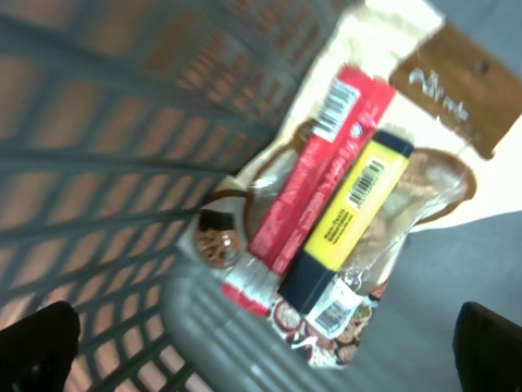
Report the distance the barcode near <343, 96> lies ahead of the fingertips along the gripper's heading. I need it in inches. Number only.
5.2
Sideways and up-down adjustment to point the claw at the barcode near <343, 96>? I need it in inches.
1.8 right, then 1.4 up
